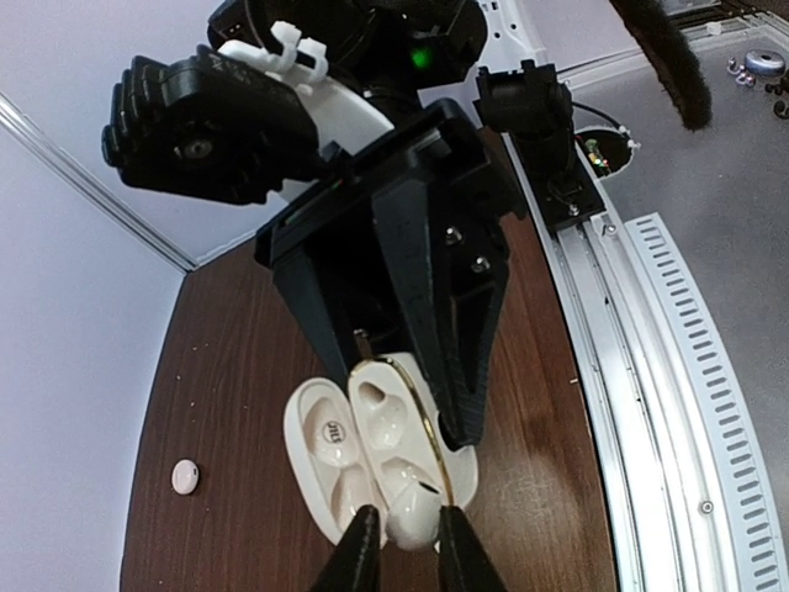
Please report the distance between the fingertips and the slotted metal rail at (711, 398). Answer in a sentence.
=> Distance from the claw tips to the slotted metal rail at (711, 398) is estimated at 11.6 inches.
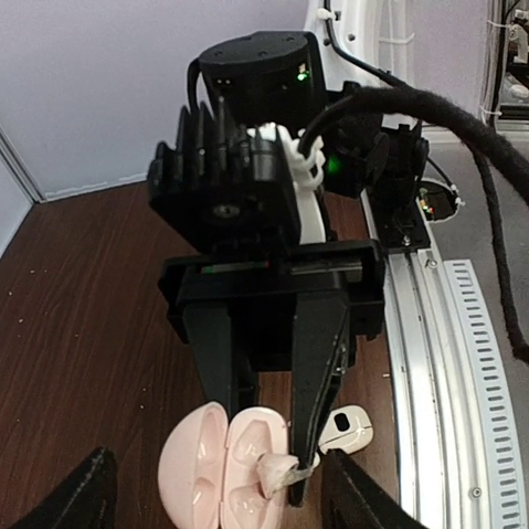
Please report the distance between the fingertips and the metal rail at (426, 364). Answer in a sentence.
=> Distance from the claw tips to the metal rail at (426, 364) is estimated at 13.2 inches.
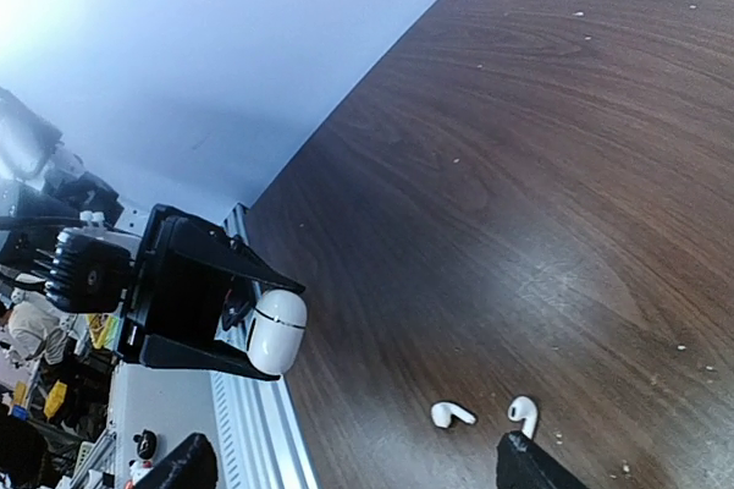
Please report the distance between the fingertips and the held case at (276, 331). Answer in a sentence.
=> Distance from the claw tips to the held case is estimated at 4.4 inches.
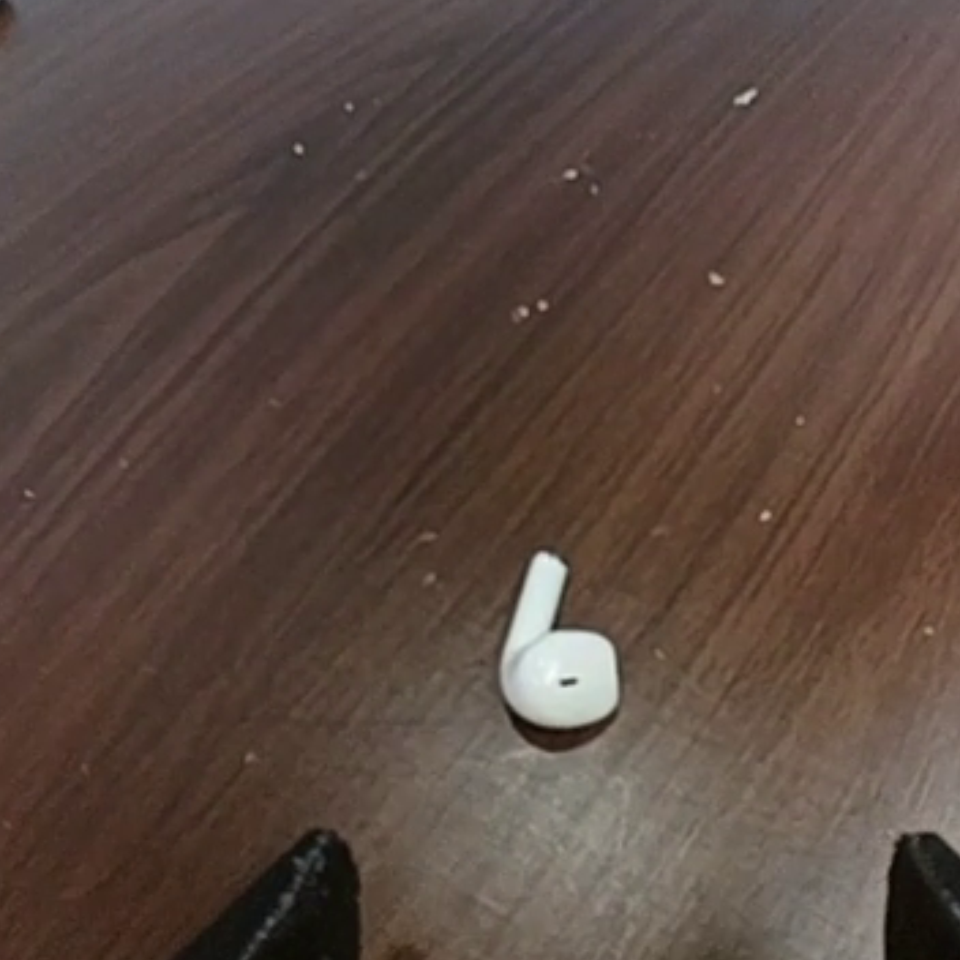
Please report the distance between the fingertips and the single white earbud at (557, 658). Answer in a sentence.
=> Distance from the claw tips to the single white earbud at (557, 658) is estimated at 1.8 inches.
